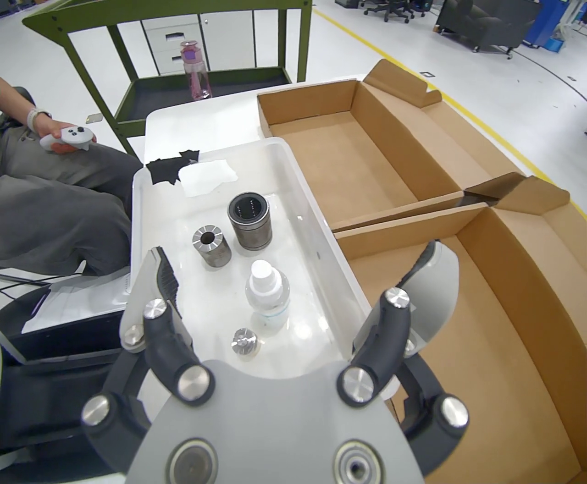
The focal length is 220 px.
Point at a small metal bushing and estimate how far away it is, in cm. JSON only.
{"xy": [208, 241], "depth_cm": 28.4}
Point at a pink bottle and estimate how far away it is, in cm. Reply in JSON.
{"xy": [194, 64], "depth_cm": 71.6}
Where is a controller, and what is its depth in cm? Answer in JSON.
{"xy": [78, 136], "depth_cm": 50.3}
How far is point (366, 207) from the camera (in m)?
0.353
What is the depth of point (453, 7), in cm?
243.7
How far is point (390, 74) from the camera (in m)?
0.443
